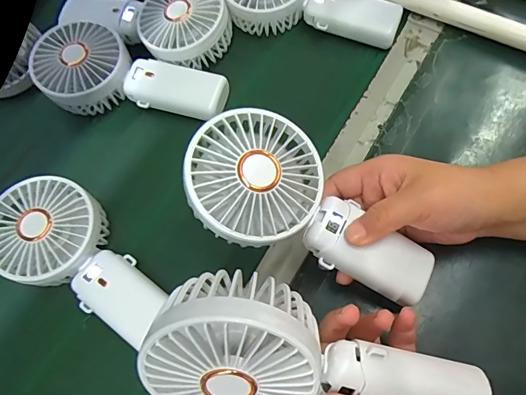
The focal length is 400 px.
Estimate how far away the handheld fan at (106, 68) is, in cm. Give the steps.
Opposite edges: (35, 42), (212, 117)
Actual size ~ 18.3 cm
Size in the image = sqrt((212 - 35)**2 + (117 - 42)**2) = 192 px
Depth = focal length * actual size / size in the image = 400 * 18.3 / 192 = 38.1 cm
